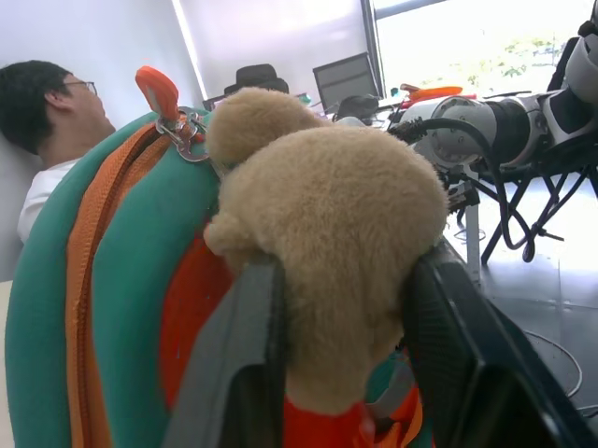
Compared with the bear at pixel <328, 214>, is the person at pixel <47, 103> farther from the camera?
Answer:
Yes
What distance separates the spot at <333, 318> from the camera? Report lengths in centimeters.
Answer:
8.0 cm
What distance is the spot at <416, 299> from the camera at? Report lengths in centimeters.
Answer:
7.6 cm
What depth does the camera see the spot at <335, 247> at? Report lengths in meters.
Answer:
0.078 m
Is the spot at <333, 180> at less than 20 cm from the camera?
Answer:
Yes
